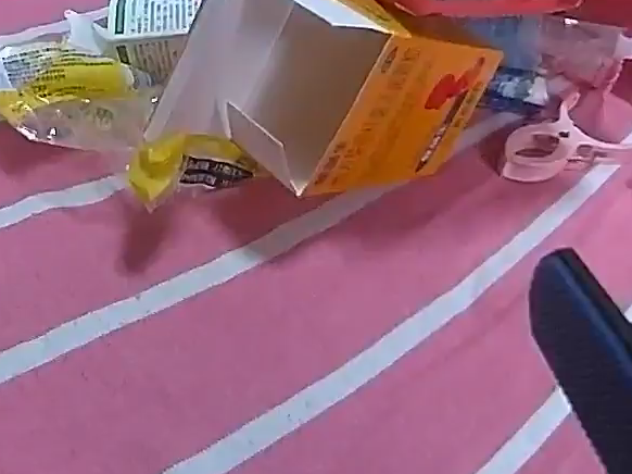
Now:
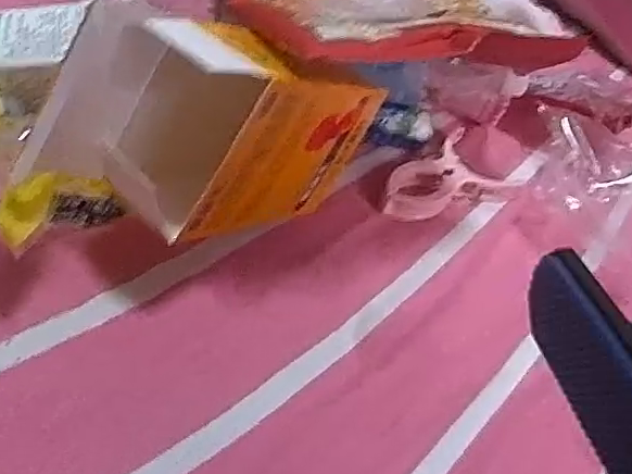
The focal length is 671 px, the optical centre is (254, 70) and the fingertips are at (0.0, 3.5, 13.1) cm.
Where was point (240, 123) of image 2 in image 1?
[363, 78]
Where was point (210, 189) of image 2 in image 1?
[334, 145]
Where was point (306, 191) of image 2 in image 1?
[427, 151]
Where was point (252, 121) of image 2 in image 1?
[374, 76]
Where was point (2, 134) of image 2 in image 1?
[132, 102]
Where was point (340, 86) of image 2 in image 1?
[457, 46]
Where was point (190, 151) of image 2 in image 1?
[315, 108]
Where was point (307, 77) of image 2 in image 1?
[425, 36]
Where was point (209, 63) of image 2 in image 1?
[331, 21]
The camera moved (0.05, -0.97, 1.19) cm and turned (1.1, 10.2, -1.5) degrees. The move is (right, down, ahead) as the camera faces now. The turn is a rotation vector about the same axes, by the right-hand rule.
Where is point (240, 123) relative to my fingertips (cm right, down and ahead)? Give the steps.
In image 1: (363, 78)
Lens distortion: small
With the camera's turn undone = (363, 78) rotated by (-1.1, -10.2, 1.5) degrees = (242, 92)
Parallax in y = 92 − 123 = -31 px
Pixels from centre = 92 − 70 = 22 px
Depth = (focal length × move down − pixels from centre × move ahead) ÷ parallax = (671 × (-0.97) − 22 × 1.19) ÷ (-31) = (-650.87 − 26.18) ÷ (-31) = -677.05 ÷ (-31) = 21.8 cm
Right of the camera = (x − centre x) × depth ÷ focal length = (240 − 254) × 21.8 ÷ 671 = -0.5 cm
Down from the camera = (y − centre y) × depth ÷ focal length = (123 − 70) × 21.8 ÷ 671 = 1.7 cm
From the fingertips = (right, down, depth) − fingertips = (-0.5, 1.7, 21.8) − (0.0, 3.5, 13.1) = (-0.5, -1.8, 8.7) cm
Would the fingertips close on that exact spot? no
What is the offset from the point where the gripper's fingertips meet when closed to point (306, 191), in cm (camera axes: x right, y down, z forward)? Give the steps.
In image 1: (427, 151)
Lens distortion: small
With the camera's turn undone = (427, 151) rotated by (-1.1, -10.2, 1.5) degrees = (302, 164)
Parallax in y = 164 − 191 = -27 px
Pixels from centre = 164 − 70 = 94 px
Depth = (focal length × move down − pixels from centre × move ahead) ÷ parallax = (671 × (-0.97) − 94 × 1.19) ÷ (-27) = (-650.87 − 111.86) ÷ (-27) = -762.73 ÷ (-27) = 28.2 cm
Right of the camera = (x − centre x) × depth ÷ focal length = (306 − 254) × 28.2 ÷ 671 = 2.2 cm
Down from the camera = (y − centre y) × depth ÷ focal length = (191 − 70) × 28.2 ÷ 671 = 5.1 cm
From the fingertips = (right, down, depth) − fingertips = (2.2, 5.1, 28.2) − (0.0, 3.5, 13.1) = (2.2, 1.6, 15.1) cm
Would the fingertips close on that exact spot? no
